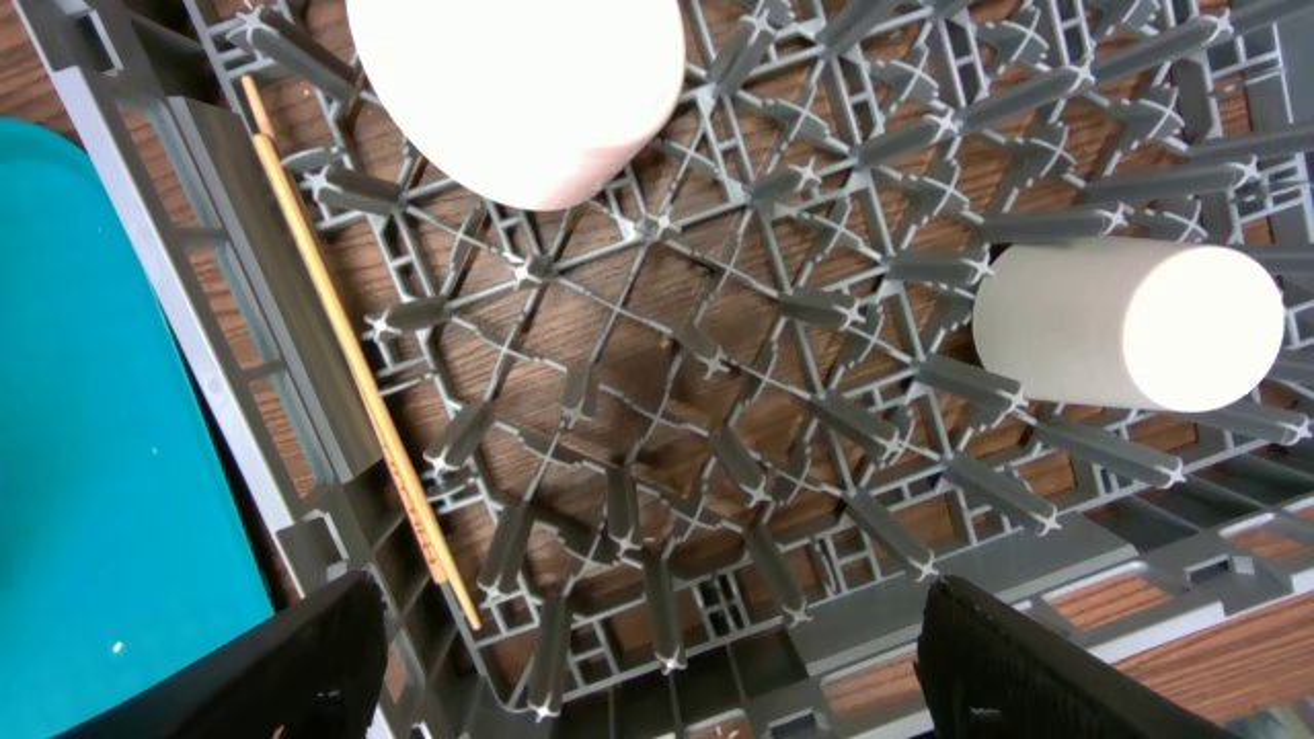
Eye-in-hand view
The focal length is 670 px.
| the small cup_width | 0.061 metres |
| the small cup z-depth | 0.224 metres |
